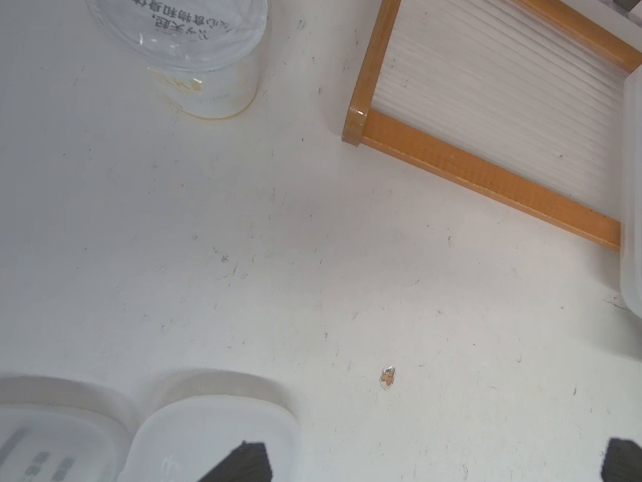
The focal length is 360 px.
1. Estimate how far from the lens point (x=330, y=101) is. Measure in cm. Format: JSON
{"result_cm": 25.2}
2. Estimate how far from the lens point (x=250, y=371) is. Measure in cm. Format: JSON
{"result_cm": 21.6}
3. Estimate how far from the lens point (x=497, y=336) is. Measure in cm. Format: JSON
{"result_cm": 23.4}
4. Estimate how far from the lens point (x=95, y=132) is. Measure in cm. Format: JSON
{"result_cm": 23.4}
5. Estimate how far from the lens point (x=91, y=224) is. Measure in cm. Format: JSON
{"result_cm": 22.4}
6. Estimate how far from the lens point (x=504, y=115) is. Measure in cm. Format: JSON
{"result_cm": 25.9}
